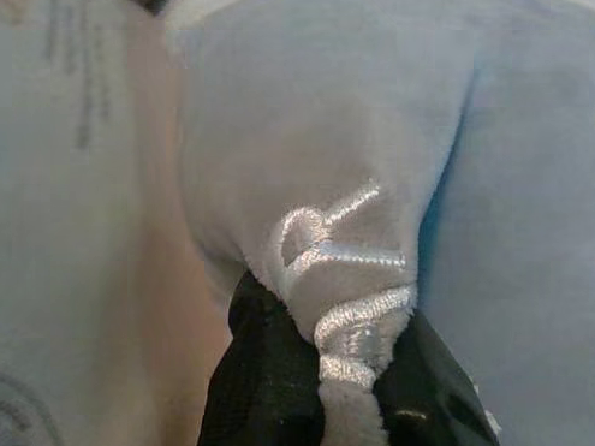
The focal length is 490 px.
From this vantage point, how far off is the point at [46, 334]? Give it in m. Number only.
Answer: 0.166
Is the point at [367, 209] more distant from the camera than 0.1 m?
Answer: No
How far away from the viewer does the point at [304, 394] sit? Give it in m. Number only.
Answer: 0.059
